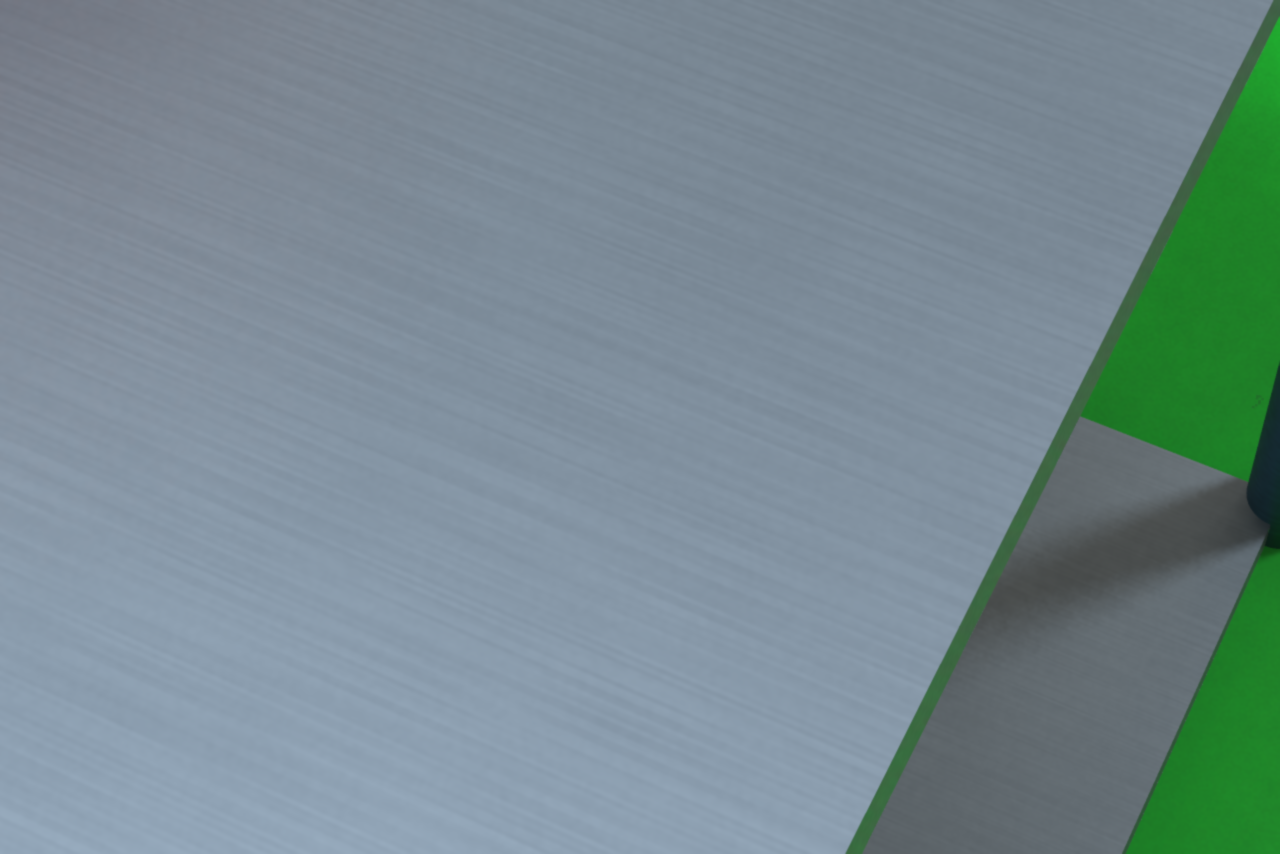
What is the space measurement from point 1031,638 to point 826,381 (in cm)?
26.2

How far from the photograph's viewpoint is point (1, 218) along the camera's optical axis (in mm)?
268

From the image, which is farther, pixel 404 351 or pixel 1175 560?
pixel 1175 560

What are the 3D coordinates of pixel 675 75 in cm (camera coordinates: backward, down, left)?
(-27.4, -3.1, -0.3)

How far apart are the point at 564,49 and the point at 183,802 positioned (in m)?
0.08

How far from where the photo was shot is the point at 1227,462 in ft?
1.76

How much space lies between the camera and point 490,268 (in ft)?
0.86

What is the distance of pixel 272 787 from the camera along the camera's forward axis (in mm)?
238

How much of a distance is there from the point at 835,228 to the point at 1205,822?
26.0 centimetres

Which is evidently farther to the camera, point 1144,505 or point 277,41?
point 1144,505

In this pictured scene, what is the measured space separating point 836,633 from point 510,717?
0.03 meters

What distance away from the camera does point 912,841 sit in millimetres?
493

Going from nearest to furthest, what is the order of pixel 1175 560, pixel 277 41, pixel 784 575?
1. pixel 784 575
2. pixel 277 41
3. pixel 1175 560

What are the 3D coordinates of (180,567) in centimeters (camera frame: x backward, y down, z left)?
(-24.9, 1.1, 3.7)

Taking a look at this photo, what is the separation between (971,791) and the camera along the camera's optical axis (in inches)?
19.56

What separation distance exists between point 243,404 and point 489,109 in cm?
3.6

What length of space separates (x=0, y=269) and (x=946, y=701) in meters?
0.27

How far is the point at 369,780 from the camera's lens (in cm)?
23.8

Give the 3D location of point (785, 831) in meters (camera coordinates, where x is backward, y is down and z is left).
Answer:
(-0.235, 0.031, -0.011)

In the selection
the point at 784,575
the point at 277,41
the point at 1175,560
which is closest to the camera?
the point at 784,575

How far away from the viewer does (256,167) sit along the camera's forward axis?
0.885ft

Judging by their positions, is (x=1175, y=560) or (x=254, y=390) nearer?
(x=254, y=390)

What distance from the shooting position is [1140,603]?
51.4 centimetres
